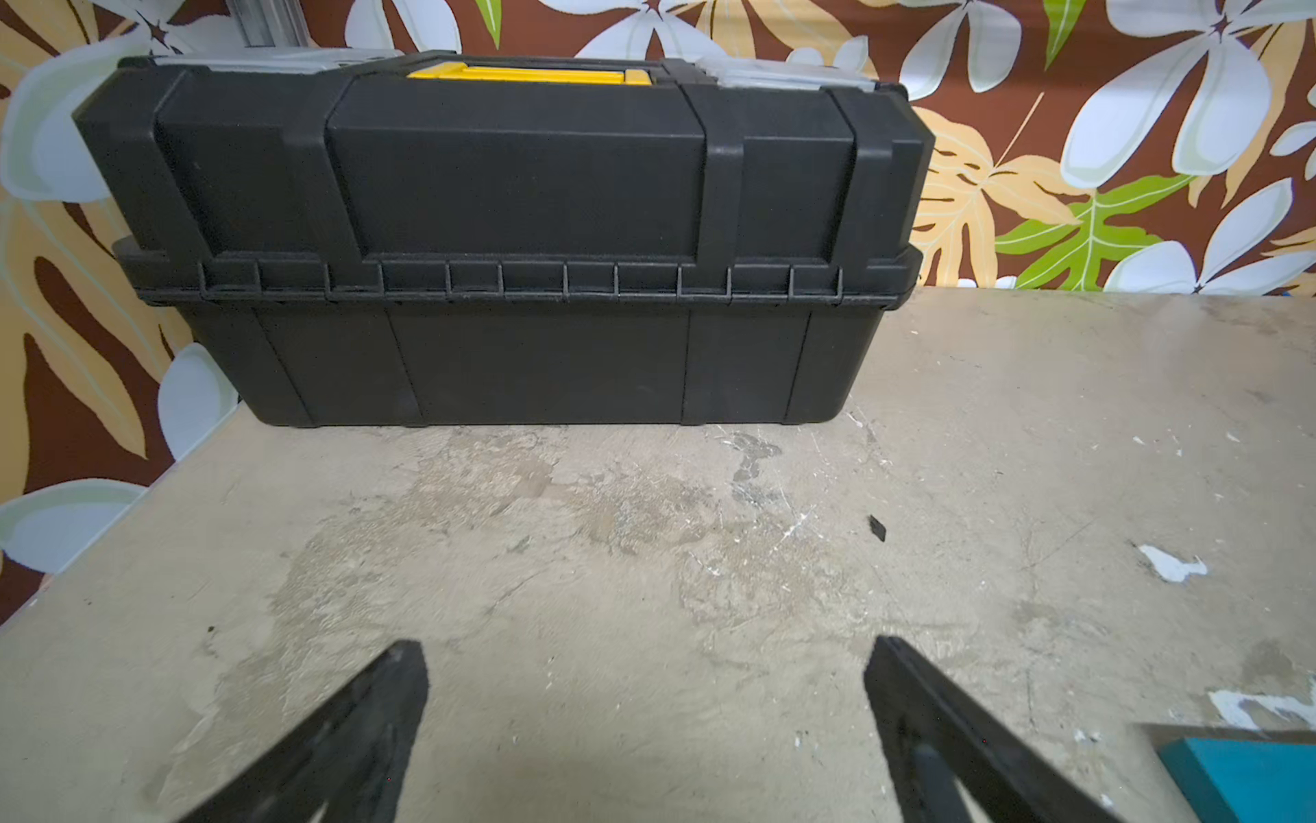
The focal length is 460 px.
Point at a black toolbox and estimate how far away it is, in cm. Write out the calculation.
Position in the image: (500, 249)
Edge pixels: (118, 241), (909, 236)
Size in pixels = sqrt((909 - 118)^2 + (241 - 236)^2) = 791 px
Physical size: about 39.1 cm
Distance = focal length * physical size / size in pixels = 460 * 39.1 / 791 = 22.7 cm
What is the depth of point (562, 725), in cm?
18.0
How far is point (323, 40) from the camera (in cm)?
40.4
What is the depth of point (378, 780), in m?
0.08
